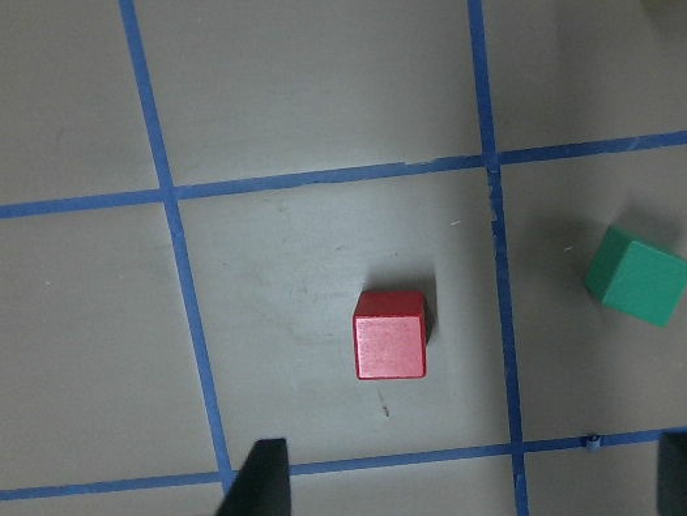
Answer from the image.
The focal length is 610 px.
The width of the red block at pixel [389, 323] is 48 mm.
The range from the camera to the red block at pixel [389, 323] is 413 mm.
